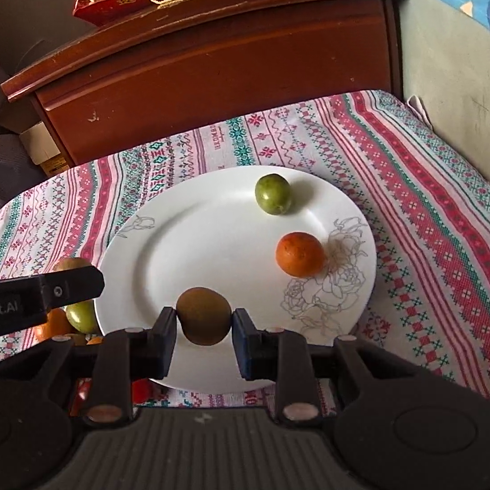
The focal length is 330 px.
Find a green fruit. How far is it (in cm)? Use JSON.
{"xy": [272, 190], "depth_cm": 25.1}
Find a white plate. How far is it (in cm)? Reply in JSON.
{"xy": [205, 232], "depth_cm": 27.0}
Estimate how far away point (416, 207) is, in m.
0.222
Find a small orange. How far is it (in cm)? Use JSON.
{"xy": [299, 252], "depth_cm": 19.7}
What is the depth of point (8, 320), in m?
0.101
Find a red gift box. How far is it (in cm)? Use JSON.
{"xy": [106, 10], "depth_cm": 46.1}
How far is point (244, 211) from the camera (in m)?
0.274
